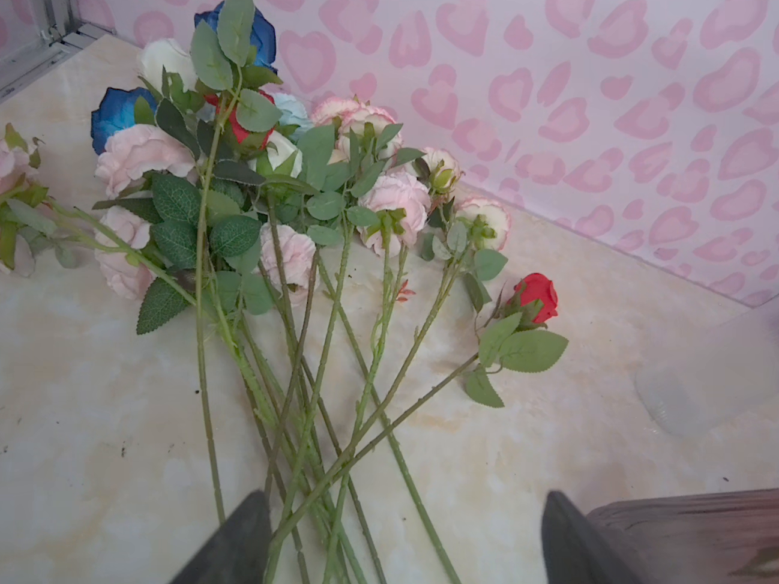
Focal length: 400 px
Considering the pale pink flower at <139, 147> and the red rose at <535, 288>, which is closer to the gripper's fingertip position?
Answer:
pale pink flower
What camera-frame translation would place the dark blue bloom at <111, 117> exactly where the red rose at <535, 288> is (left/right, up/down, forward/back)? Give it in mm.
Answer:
400 to the right; 141 down; 85 forward
